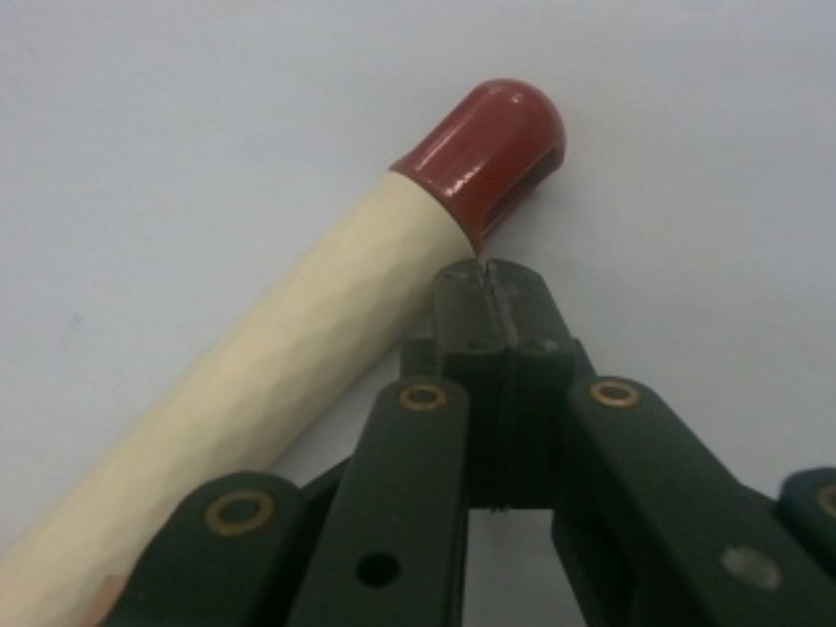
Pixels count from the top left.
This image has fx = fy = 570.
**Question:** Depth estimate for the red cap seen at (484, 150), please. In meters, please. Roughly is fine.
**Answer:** 0.11 meters

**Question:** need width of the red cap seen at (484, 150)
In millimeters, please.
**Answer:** 30 millimeters

